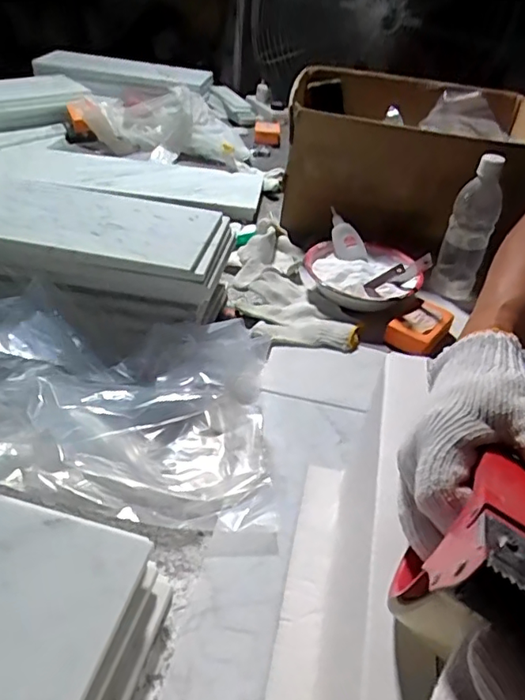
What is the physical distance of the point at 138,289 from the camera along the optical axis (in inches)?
25.92

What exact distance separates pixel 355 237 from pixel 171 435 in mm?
423

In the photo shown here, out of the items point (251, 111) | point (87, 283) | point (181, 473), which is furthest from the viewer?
point (251, 111)

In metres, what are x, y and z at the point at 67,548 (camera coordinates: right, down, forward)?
(-0.145, 0.148, 0.413)

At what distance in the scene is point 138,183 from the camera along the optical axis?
3.433ft

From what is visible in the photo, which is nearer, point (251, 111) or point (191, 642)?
point (191, 642)

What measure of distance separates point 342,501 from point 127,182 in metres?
0.759

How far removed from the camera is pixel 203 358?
0.604 m

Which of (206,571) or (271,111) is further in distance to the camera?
(271,111)

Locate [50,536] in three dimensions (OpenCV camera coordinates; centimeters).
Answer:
(-16.0, 14.1, 41.9)

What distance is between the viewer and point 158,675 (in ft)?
1.378

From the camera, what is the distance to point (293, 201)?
0.886m

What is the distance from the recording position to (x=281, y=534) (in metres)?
0.503

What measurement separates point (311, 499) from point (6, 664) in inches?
11.08

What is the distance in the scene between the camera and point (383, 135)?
89.4cm

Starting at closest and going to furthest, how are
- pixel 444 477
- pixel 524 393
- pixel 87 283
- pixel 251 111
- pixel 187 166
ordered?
pixel 444 477 < pixel 524 393 < pixel 87 283 < pixel 187 166 < pixel 251 111

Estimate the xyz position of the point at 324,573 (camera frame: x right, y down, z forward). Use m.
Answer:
(0.054, 0.194, 0.483)

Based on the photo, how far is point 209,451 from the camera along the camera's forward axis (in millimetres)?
583

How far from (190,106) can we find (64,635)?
1.065 meters

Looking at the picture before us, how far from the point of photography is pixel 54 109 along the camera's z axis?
1.279m

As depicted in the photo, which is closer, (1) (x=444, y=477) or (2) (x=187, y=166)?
(1) (x=444, y=477)

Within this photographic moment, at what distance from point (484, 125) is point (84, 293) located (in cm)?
79.8

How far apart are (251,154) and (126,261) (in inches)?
25.64
